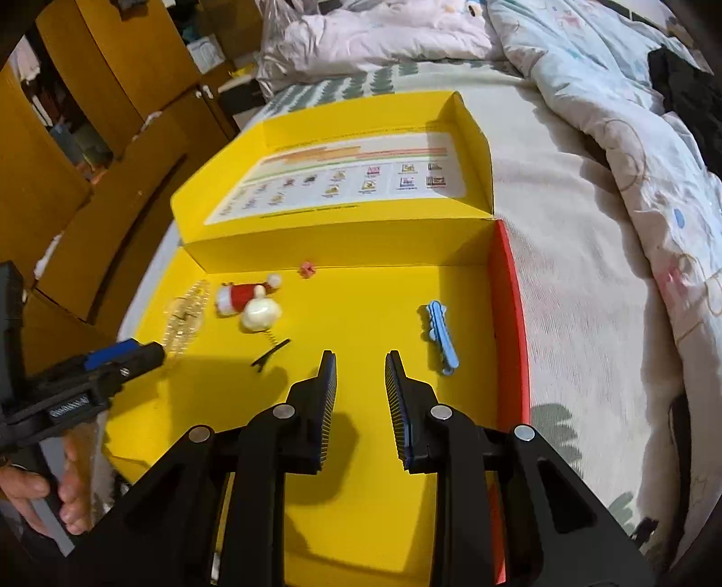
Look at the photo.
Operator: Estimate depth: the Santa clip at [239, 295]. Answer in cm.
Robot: The Santa clip at [239, 295] sits about 24.8 centimetres away.
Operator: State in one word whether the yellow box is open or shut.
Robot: Open
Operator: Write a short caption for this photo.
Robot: Gripper over hair accessories in a yellow box
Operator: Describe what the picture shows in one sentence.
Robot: A black gripper reaches over a yellow box on a bed, with a blue clip, a red and white ornament and a few other small items inside, while a hand holds another black device at the left.
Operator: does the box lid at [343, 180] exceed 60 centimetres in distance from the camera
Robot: no
